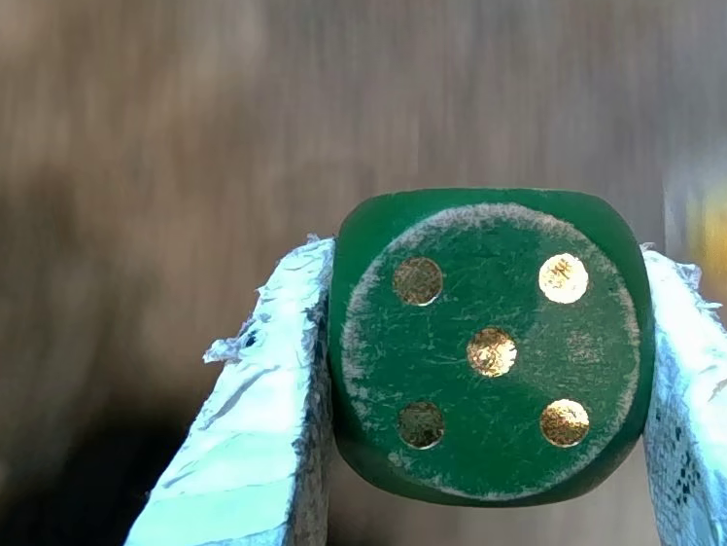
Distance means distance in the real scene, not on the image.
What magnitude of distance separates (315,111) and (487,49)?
0.125 meters

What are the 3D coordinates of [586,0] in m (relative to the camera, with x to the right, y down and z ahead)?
(0.136, -0.165, 0.372)

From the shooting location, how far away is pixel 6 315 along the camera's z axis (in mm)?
597

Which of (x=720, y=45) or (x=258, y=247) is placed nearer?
(x=720, y=45)

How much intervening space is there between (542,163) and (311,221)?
17.6 cm

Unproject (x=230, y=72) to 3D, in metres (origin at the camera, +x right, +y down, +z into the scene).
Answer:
(-0.091, -0.138, 0.449)

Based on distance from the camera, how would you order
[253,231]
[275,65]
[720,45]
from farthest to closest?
[253,231]
[275,65]
[720,45]

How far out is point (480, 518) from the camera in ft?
1.825

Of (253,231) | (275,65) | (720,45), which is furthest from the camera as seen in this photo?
(253,231)

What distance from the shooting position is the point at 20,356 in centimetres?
61.4

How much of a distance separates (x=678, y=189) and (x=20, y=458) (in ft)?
2.231

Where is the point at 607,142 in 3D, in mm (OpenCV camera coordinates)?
(161, -86, 401)

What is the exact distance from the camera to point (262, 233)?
0.494 metres

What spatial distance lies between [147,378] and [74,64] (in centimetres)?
26.9

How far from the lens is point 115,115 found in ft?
1.593

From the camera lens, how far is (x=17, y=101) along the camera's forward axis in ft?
1.646

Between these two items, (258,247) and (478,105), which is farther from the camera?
(258,247)

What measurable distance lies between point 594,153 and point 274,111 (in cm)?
22.3

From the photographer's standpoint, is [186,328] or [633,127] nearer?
[633,127]

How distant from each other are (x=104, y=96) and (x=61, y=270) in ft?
0.533

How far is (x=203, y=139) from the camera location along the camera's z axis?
0.475m

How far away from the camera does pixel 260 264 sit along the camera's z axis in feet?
1.659

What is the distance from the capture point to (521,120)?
410 mm
